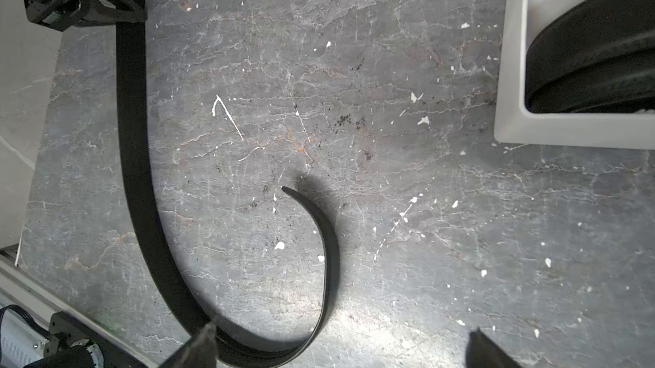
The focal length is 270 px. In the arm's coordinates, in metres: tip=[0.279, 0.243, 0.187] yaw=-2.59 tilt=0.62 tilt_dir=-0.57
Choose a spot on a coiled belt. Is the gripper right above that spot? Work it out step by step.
Coiled belt: at (637, 34)
Where the gripper would land: (401, 262)
Error right in the picture ≈ 0.122 m
Error up in the picture ≈ 0.122 m
Picture right, in the arm's axes = (cos(yaw), sin(yaw)) = (cos(-2.59), sin(-2.59)) = (-0.852, -0.524)
Picture up, in the arm's axes = (-sin(yaw), cos(yaw)) = (0.524, -0.852)
Move = error right × picture right + error up × picture up = 0.122 × (-0.852, -0.524) + 0.122 × (0.524, -0.852) = (-0.040, -0.168) m
Target = tip + move = (0.279, 0.243) + (-0.040, -0.168) = (0.239, 0.075) m
Distance to move = √((-0.040)² + (-0.168)²) = 0.173 m
Lined up (within 0.02 m)? 0.173 ≥ 0.02, so no
